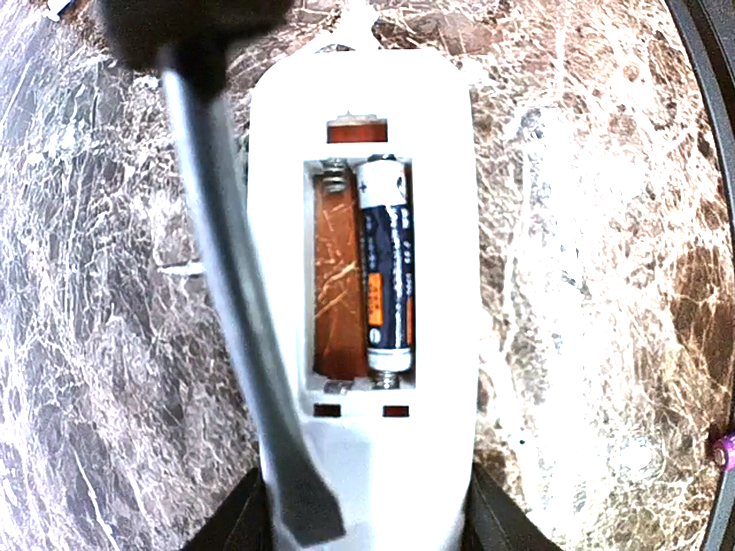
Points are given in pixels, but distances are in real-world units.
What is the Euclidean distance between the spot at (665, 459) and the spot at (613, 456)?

19 mm

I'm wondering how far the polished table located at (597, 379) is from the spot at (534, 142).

66 mm

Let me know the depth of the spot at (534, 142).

96 mm

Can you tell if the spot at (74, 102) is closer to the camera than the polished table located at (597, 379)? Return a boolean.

False

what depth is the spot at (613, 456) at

87 mm

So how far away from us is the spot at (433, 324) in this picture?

75 mm

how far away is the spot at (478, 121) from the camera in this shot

100 mm

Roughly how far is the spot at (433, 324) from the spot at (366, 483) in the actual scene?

36 mm

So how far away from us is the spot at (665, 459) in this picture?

83 mm

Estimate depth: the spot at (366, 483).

75 mm

